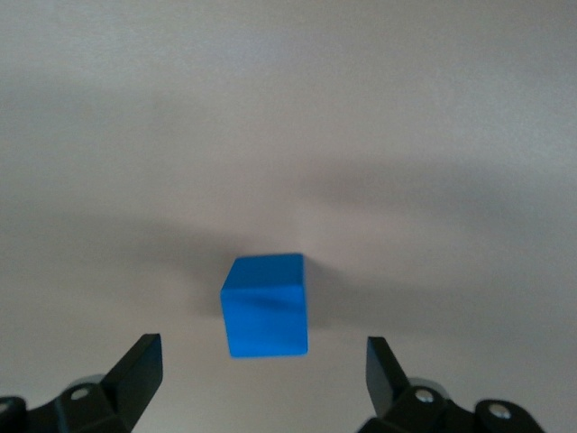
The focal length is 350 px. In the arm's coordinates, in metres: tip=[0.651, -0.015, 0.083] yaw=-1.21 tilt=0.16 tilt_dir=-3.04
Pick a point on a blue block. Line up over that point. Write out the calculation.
Blue block: pixel (263, 306)
Spot straight below the gripper: (274, 298)
Offset right in the image ≈ -0.006 m
Offset up in the image ≈ -0.005 m
Image right, in the arm's axes = (cos(yaw), sin(yaw)) = (cos(-1.21), sin(-1.21)) = (0.353, -0.936)
Image up, in the arm's axes = (-sin(yaw), cos(yaw)) = (0.936, 0.353)
Move = offset right × image right + offset up × image up = -0.006 × (0.353, -0.936) + (-0.005) × (0.936, 0.353) = (-0.007, 0.004) m
Goal = tip + move = (0.651, -0.015) + (-0.007, 0.004) = (0.644, -0.011) m
Distance to move = √((-0.007)² + 0.004²) = 0.008 m
Already lined up (within 0.02 m)? 0.008 < 0.02, so yes
